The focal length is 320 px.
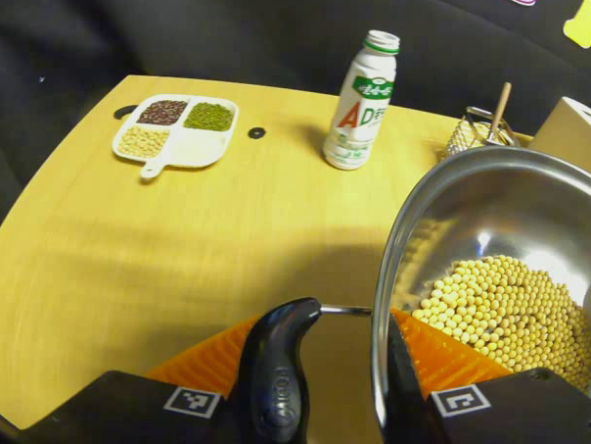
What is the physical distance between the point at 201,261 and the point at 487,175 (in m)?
0.264

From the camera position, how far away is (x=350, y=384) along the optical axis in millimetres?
234

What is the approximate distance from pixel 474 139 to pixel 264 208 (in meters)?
0.322

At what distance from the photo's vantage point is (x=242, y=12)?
446 mm

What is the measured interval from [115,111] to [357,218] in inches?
16.44

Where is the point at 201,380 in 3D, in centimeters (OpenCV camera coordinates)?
(-3.1, 5.9, 8.6)

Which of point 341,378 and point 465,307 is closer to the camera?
point 465,307

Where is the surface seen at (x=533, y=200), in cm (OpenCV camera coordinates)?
(18.6, -1.1, 19.4)

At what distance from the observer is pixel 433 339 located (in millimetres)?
107

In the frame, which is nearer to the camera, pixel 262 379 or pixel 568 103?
pixel 262 379

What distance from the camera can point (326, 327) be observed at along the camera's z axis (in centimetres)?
27.0

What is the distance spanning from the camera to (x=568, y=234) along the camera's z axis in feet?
0.647

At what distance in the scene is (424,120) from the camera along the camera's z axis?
541 mm

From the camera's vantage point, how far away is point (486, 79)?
55.7 centimetres

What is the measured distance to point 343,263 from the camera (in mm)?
323

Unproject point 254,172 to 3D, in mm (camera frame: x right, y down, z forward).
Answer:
(-52, -69, 388)

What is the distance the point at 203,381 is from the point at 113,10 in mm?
640

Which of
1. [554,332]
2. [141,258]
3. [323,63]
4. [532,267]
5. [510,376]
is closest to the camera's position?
[510,376]

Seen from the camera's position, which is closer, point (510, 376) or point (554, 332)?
point (510, 376)

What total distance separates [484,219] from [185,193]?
30.8 cm

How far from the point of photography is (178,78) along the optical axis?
0.510 m

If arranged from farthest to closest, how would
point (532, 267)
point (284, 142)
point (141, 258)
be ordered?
point (284, 142)
point (141, 258)
point (532, 267)

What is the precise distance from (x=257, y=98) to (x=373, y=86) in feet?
0.846
